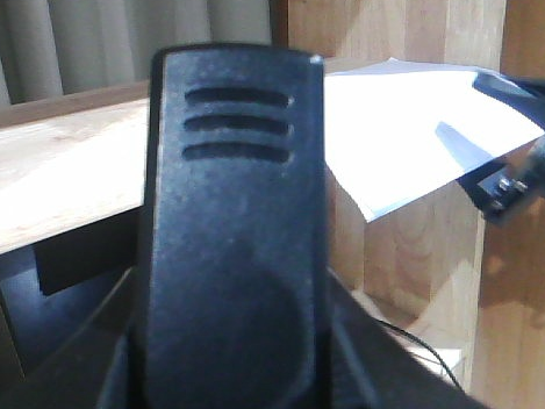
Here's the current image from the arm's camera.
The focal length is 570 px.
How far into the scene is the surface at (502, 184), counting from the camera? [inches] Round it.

That's 18 in.

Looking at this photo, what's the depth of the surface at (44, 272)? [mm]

Looks like 616 mm.

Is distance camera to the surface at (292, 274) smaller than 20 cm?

Yep.

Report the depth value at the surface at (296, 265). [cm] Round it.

That's 9 cm.

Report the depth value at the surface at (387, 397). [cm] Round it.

Roughly 7 cm.

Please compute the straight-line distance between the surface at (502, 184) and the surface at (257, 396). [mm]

410 mm

